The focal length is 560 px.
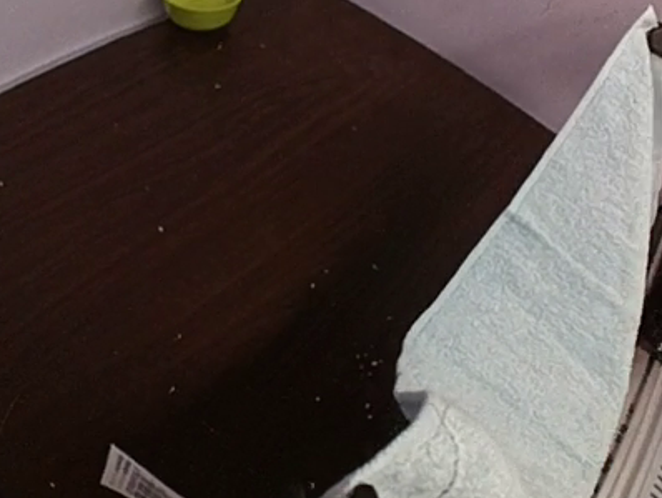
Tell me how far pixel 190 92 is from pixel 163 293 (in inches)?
10.86

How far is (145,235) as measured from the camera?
1.643 feet

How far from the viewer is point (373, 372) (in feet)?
1.54

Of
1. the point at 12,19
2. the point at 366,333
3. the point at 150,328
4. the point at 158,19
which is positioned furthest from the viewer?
the point at 158,19

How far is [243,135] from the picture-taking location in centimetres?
60.4

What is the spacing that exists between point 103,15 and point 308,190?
0.38 metres

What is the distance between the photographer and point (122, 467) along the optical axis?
1.231 ft

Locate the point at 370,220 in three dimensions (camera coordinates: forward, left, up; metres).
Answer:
(0.571, -0.040, 0.029)

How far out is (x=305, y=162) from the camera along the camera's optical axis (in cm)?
60.2

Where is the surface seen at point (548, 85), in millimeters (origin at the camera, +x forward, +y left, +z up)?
(776, -328, 242)

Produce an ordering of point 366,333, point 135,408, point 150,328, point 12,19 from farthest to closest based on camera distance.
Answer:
1. point 12,19
2. point 366,333
3. point 150,328
4. point 135,408

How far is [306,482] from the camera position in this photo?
401 millimetres

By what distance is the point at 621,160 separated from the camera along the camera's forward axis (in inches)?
8.91

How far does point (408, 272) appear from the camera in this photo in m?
0.54

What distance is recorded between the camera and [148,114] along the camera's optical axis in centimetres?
59.5

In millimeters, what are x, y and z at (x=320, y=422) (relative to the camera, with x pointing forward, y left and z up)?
(433, 8, -138)

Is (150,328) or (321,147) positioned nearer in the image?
(150,328)

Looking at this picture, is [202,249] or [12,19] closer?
[202,249]

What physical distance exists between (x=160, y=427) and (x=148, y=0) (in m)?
0.57

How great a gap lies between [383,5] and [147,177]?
1.836ft

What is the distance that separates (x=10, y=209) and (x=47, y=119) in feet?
0.43

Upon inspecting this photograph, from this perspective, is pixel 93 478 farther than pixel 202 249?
No

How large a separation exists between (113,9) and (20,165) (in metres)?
0.27
